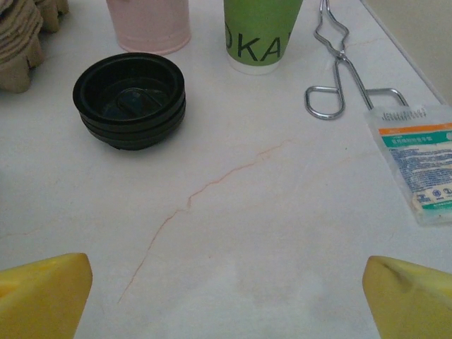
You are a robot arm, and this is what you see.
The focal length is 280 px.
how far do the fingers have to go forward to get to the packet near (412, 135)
18.1 cm
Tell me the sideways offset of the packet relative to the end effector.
right: 17.5 cm
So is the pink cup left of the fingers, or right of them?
left
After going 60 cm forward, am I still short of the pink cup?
no
